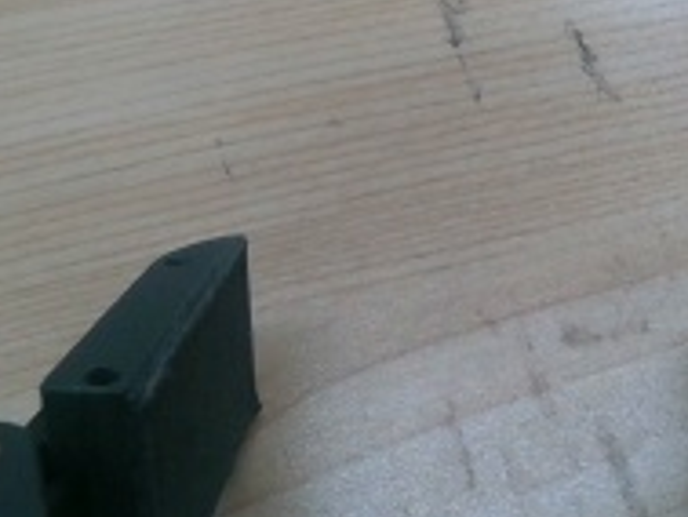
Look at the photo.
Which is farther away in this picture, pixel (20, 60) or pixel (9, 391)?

pixel (20, 60)

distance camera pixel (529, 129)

about 126 mm

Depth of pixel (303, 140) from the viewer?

about 129 mm

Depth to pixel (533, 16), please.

about 138 mm

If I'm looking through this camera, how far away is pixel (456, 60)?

about 135 mm

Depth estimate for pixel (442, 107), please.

about 130 mm

